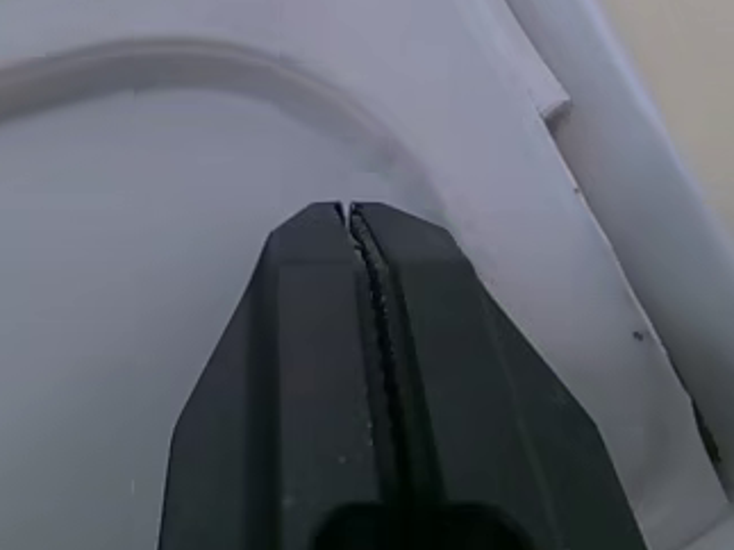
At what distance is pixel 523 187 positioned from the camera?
0.114 m

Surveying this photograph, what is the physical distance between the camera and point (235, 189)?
0.343ft

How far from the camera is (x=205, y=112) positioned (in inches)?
4.15

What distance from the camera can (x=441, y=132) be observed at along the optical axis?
11.3cm

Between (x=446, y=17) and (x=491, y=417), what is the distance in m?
0.069

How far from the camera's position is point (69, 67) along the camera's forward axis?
0.101 meters

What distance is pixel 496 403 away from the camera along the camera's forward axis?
6.7cm

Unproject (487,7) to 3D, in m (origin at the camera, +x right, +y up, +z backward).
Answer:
(0.017, 0.037, -0.123)

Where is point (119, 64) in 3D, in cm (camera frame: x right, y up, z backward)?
(-2.9, 2.5, -10.3)

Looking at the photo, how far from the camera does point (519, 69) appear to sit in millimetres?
120

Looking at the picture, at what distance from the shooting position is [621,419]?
10.9 cm

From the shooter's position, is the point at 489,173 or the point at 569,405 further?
the point at 489,173

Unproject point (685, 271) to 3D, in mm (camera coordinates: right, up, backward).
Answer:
(38, 1, -113)

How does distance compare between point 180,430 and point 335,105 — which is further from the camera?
point 335,105

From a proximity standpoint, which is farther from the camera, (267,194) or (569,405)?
(267,194)

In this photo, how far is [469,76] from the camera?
0.117m

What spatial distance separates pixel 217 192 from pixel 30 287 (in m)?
0.024

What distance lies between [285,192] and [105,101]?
0.94 inches

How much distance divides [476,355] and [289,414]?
1.6 cm
